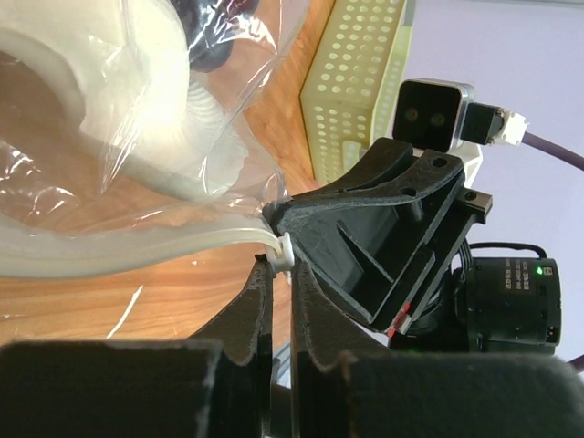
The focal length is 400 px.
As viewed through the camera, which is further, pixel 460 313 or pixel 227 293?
pixel 227 293

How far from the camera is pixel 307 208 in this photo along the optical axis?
0.153 metres

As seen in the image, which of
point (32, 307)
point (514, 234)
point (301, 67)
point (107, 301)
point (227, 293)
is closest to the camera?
point (32, 307)

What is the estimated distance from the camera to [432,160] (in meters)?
0.215

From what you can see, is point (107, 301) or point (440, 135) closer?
point (107, 301)

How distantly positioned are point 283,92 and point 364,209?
0.746 feet

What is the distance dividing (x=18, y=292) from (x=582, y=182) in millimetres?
853

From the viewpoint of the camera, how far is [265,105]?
34.0 cm

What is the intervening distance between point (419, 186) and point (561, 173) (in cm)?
68.2

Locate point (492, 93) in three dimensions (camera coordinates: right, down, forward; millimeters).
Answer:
(386, -242, 762)

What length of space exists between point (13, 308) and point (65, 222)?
3.7cm

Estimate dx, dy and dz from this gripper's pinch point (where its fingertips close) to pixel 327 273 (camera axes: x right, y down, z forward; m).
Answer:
(0.019, 0.005, 0.025)

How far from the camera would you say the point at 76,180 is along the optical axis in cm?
15.7

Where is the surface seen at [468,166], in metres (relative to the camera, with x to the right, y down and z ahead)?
(0.108, -0.032, 0.242)

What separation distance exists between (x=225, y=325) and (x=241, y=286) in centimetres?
30.2

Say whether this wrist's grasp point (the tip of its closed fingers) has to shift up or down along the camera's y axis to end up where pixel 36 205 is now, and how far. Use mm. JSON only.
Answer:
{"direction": "up", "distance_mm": 24}

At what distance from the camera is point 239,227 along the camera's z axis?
13.1 centimetres

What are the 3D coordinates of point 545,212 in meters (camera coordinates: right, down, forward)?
(0.465, -0.013, 0.724)

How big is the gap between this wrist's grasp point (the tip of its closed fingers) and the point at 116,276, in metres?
0.100

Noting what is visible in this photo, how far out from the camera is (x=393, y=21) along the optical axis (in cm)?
43.0

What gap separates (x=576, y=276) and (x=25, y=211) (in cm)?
83.4

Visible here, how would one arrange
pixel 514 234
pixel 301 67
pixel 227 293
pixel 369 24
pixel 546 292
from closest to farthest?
1. pixel 546 292
2. pixel 227 293
3. pixel 301 67
4. pixel 369 24
5. pixel 514 234

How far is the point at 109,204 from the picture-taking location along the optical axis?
0.587 ft

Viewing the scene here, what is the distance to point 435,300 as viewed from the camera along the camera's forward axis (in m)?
0.258

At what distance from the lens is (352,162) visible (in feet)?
1.602

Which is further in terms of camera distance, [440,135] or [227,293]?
[227,293]

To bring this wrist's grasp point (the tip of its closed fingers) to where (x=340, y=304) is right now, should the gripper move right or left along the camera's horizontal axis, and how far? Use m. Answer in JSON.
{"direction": "right", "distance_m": 0.025}
